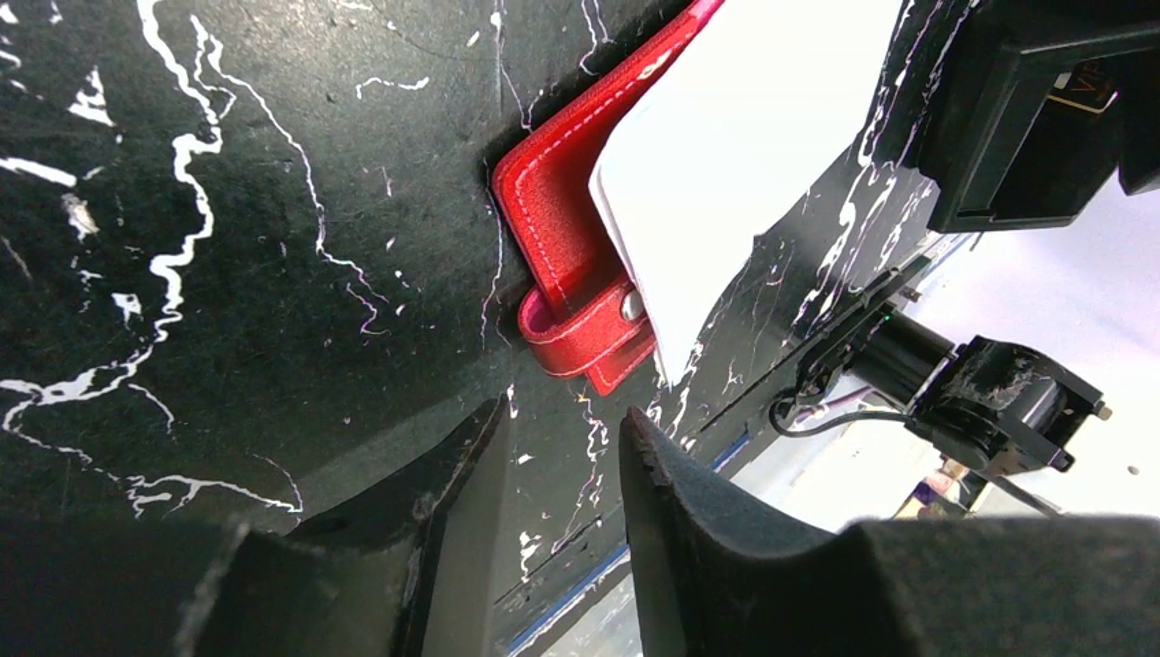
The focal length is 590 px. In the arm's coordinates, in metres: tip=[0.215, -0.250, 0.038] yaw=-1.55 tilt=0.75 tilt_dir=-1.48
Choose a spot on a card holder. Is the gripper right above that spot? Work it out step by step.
Card holder: pixel (586, 331)
Going straight down, the gripper lands at: (504, 354)
Error right in the picture ≈ 0.015 m
Error up in the picture ≈ 0.010 m
Picture right, in the arm's axes = (cos(yaw), sin(yaw)) = (cos(-1.55), sin(-1.55)) = (0.021, -1.000)
Picture up, in the arm's axes = (-sin(yaw), cos(yaw)) = (1.000, 0.021)
Move = error right · picture right + error up · picture up = 0.015 · (0.021, -1.000) + 0.010 · (1.000, 0.021) = (0.010, -0.015) m
Goal = tip + move = (0.215, -0.250) + (0.010, -0.015) = (0.225, -0.265) m
Distance to move = √(0.010² + (-0.015)²) = 0.018 m
Lined up (within 0.02 m)? 0.018 < 0.02, so yes
